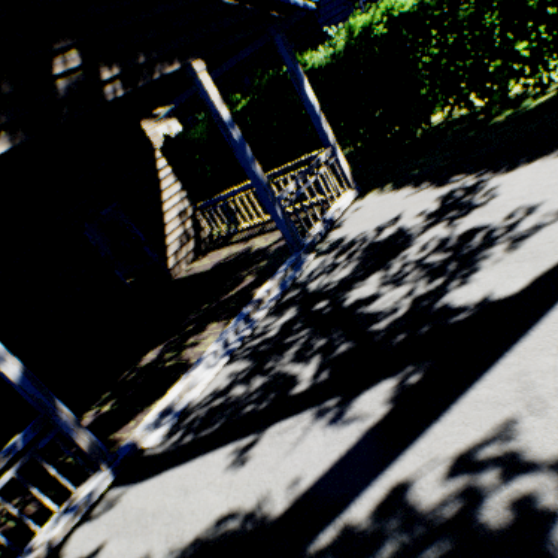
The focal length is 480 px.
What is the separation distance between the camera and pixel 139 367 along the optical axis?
8429 millimetres

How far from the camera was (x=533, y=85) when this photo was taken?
913cm

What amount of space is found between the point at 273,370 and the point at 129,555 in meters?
2.60

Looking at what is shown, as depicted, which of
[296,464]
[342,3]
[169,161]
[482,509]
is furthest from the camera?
[169,161]

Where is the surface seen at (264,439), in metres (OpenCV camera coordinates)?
(-0.15, 1.71, 4.88)

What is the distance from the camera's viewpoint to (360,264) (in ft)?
24.5

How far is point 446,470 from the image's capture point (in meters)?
3.33

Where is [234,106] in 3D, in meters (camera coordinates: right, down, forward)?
(-1.31, -5.25, 15.96)

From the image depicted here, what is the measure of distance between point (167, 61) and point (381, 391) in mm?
5835

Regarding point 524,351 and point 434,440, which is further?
point 524,351

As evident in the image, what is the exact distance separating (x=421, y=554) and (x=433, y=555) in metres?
0.08

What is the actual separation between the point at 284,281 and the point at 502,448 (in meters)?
5.44

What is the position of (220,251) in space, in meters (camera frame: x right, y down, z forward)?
(-1.49, -0.62, 12.72)

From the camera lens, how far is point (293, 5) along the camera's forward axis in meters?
9.25

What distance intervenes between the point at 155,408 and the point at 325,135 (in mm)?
6606

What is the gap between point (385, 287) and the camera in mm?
6386

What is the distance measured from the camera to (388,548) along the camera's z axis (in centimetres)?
304

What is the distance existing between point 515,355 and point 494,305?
89 cm

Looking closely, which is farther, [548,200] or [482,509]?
[548,200]

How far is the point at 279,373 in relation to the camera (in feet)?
19.3

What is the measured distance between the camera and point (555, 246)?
509 cm

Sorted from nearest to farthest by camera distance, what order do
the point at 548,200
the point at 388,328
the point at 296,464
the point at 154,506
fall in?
the point at 296,464 → the point at 154,506 → the point at 388,328 → the point at 548,200
